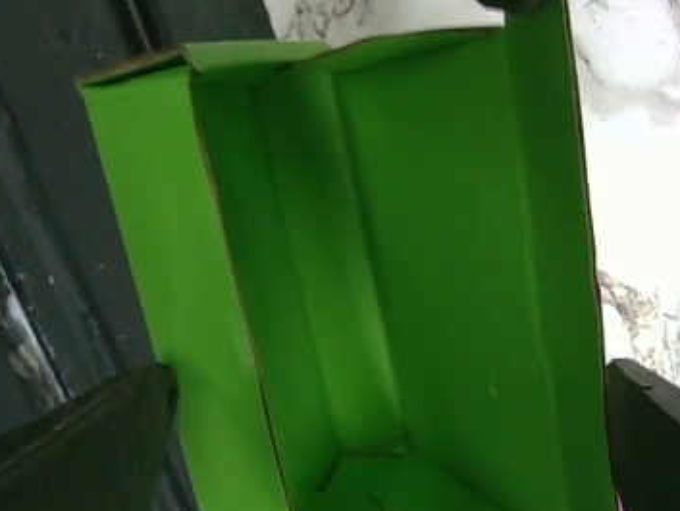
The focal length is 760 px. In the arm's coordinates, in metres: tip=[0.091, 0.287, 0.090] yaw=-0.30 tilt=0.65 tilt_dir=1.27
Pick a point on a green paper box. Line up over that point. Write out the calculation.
Green paper box: pixel (355, 222)
Where the gripper would land: (391, 297)
Error right in the picture ~ -0.010 m
Error up in the picture ~ 0.021 m
Picture right, in the arm's axes = (cos(yaw), sin(yaw)) = (cos(-0.30), sin(-0.30)) = (0.955, -0.296)
Picture up, in the arm's axes = (-sin(yaw), cos(yaw)) = (0.296, 0.955)
Move = error right * picture right + error up * picture up = -0.010 * (0.955, -0.296) + 0.021 * (0.296, 0.955) = (-0.003, 0.023) m
Goal = tip + move = (0.091, 0.287) + (-0.003, 0.023) = (0.088, 0.310) m
Length of the move = sqrt((-0.003)**2 + 0.023**2) = 0.023 m
Lined up before the move (within 0.02 m)? 0.023 >= 0.02, so no
